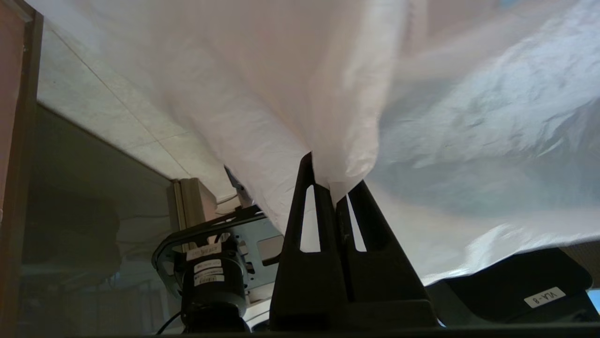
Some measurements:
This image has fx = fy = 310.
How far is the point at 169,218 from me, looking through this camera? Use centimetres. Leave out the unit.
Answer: 100.3
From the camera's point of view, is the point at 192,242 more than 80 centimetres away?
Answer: no
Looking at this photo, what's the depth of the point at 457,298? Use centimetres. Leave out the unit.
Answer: 32.1
